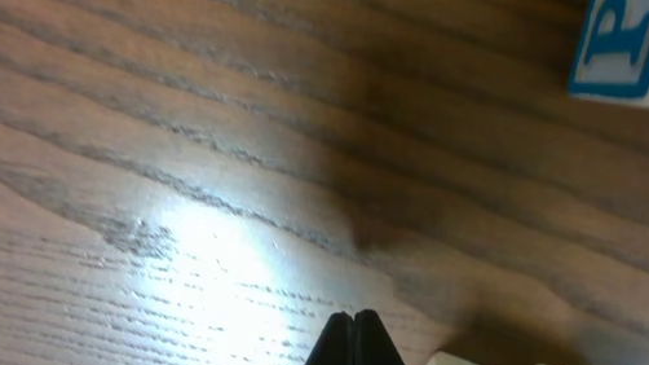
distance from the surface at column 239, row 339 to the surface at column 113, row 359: 3.9 cm
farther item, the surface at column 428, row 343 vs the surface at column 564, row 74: The surface at column 428, row 343
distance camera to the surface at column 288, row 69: 10.3 cm
